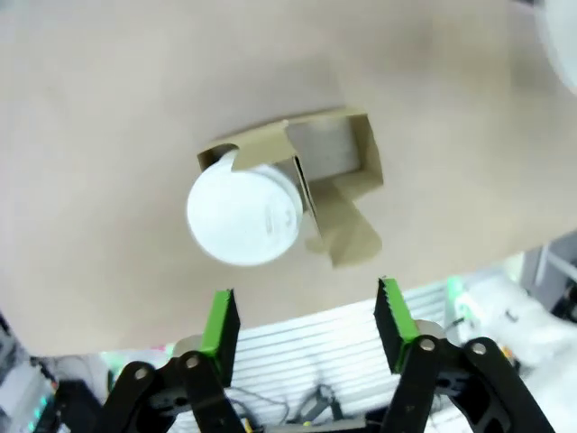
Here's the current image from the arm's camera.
need distance point [121, 234] to the carrier at [347, 158]
Options: 2.9 inches | 13.0 inches | 27.5 inches | 6.2 inches
-> 13.0 inches
Seen from the camera, which is farther off, point [507, 157] or point [376, 386]?
Options: point [376, 386] | point [507, 157]
-> point [376, 386]
What depth would a depth sensor at the camera report for point [435, 275]?
Options: 6.1 inches | 10.9 inches | 19.6 inches
-> 19.6 inches
